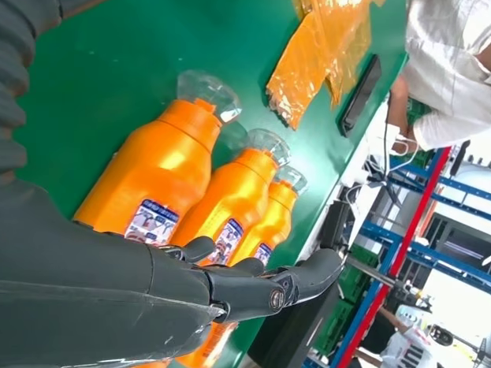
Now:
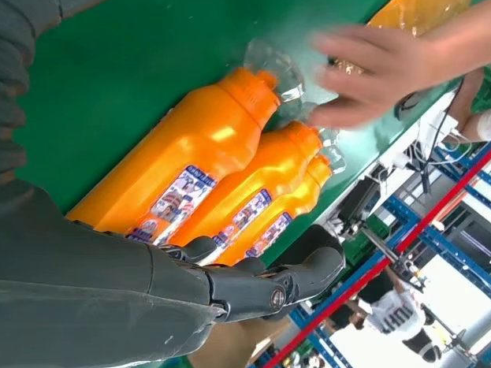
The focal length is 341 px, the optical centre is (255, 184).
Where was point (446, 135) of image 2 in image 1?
[393, 143]
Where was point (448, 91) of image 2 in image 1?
[381, 103]
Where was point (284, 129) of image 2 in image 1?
[237, 159]
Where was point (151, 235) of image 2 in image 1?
hidden
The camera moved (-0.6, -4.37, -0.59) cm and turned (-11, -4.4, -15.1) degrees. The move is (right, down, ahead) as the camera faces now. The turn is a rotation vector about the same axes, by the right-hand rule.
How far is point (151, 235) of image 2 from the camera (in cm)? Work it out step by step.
In image 1: hidden, so can't triangulate
Depth by eye ≈ 28.5 cm
